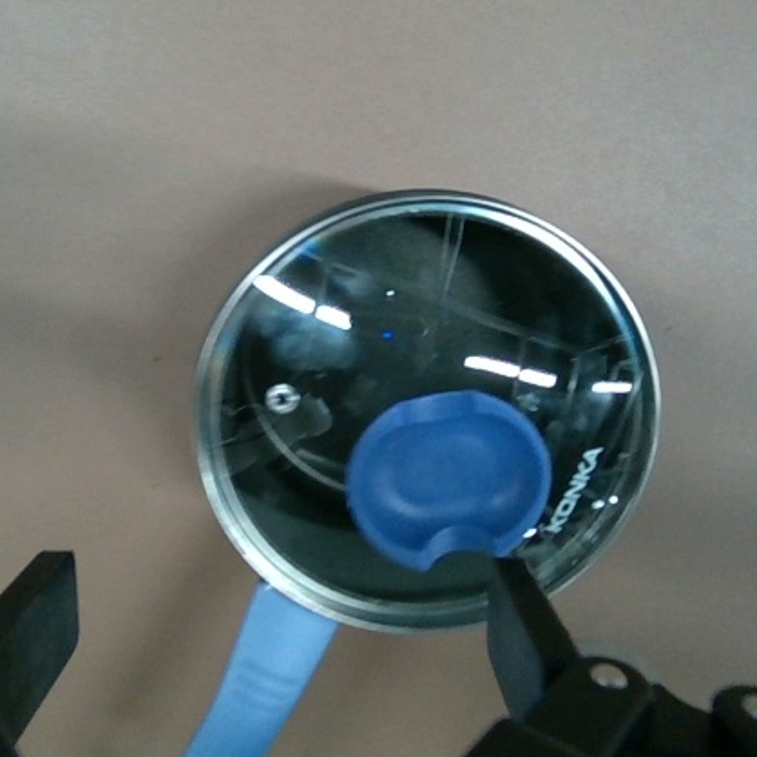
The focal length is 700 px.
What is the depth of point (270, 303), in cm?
26.4
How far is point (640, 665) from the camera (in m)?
0.384
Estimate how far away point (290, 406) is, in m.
0.289
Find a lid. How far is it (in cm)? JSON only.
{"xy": [408, 296], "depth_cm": 30.1}
